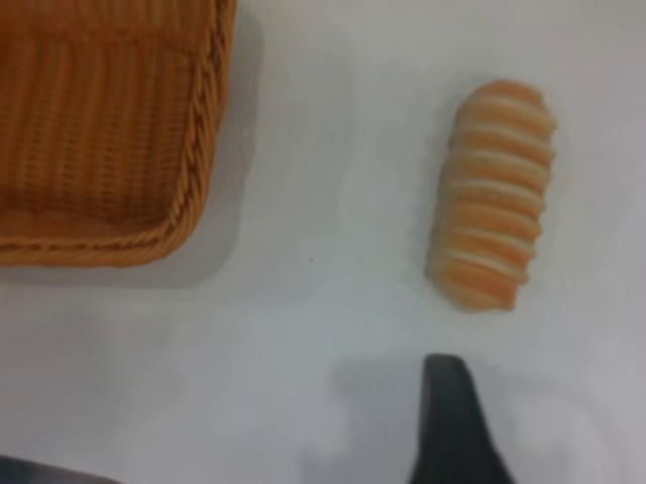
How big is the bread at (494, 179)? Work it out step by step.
Actual span ≈ 14.4 cm
Opposite edges: (472, 311), (512, 82)
Span in pixels = √((512 − 472)² + (311 − 82)²) = 232 px
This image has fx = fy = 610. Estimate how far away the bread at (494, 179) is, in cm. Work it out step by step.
Depth = focal length × actual span / span in pixels = 610 × 14.4 / 232 = 37.9 cm
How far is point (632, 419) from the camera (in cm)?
36.8
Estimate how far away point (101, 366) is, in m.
0.368
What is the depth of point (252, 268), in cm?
38.3
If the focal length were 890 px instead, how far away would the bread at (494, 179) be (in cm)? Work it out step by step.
Depth = focal length × actual span / span in pixels = 890 × 14.4 / 232 = 55.2 cm
